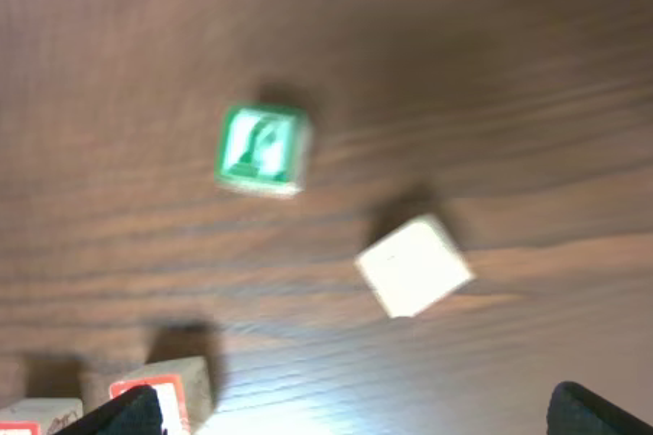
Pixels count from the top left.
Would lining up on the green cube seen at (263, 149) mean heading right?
no
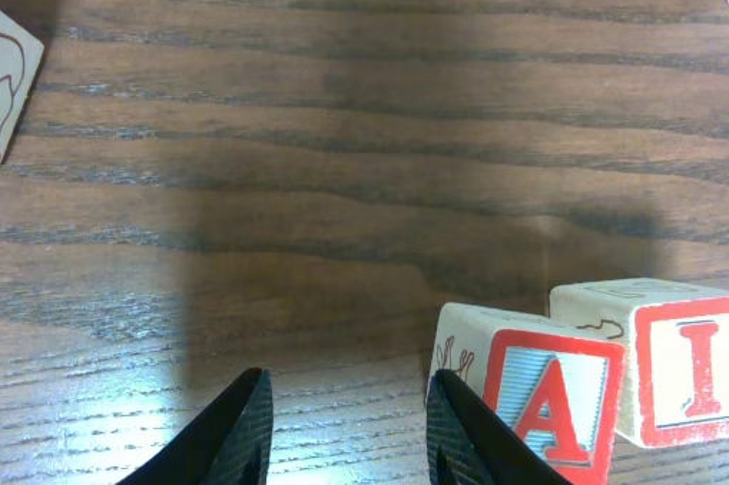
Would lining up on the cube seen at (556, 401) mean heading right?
yes
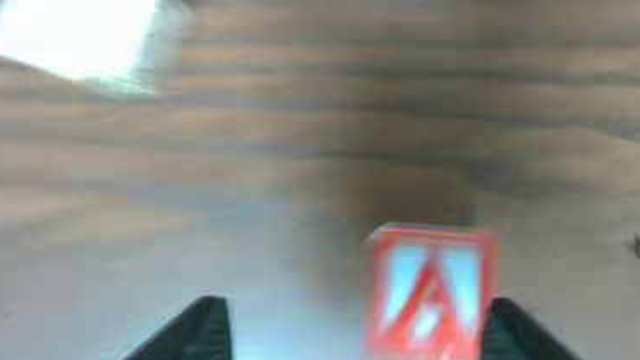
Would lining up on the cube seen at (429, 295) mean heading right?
yes
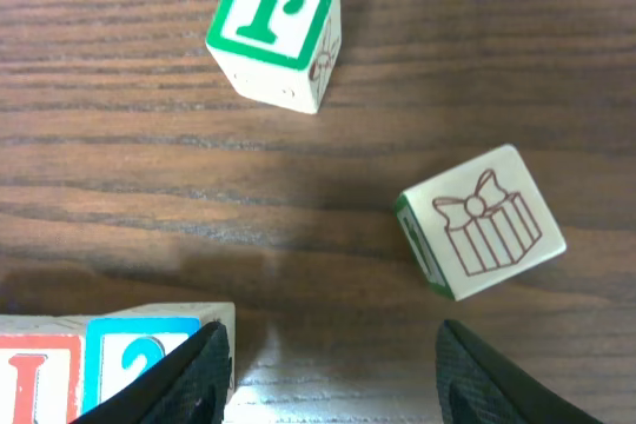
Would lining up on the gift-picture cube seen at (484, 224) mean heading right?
yes
